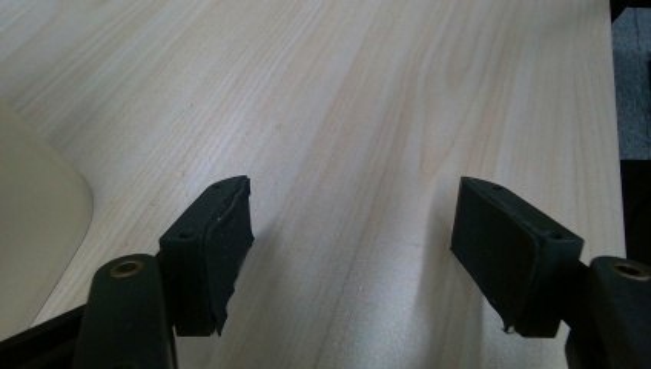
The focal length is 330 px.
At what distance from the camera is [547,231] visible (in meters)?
0.065

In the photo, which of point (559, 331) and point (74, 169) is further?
point (74, 169)

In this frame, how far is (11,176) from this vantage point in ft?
0.269

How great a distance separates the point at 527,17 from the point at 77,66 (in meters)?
0.214

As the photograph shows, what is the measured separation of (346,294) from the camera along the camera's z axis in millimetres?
102

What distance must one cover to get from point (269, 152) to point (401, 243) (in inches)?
2.29

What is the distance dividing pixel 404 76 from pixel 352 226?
0.244 ft

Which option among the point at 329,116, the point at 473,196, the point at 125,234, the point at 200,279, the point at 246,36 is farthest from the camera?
the point at 246,36

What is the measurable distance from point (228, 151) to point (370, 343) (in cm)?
8.3

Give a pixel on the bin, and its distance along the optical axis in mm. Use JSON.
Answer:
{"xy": [34, 231], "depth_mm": 91}

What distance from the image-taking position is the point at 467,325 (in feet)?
0.320

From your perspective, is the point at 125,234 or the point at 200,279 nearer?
the point at 200,279

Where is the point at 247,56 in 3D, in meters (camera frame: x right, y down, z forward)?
(-0.035, -0.058, 0.151)

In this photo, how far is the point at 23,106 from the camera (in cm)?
13.7

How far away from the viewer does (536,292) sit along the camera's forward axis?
0.219ft

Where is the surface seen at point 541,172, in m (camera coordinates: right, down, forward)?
(0.079, -0.004, 0.122)

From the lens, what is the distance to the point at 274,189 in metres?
0.118

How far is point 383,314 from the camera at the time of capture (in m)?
0.099
